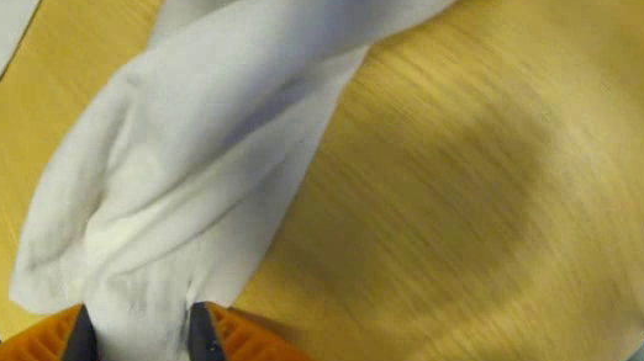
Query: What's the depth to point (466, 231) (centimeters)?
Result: 11.9
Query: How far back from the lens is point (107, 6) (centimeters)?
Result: 17.3
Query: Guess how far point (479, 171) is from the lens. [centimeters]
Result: 11.8
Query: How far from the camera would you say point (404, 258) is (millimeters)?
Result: 124
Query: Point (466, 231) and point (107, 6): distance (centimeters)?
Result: 21.0
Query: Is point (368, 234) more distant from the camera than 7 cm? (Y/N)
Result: Y
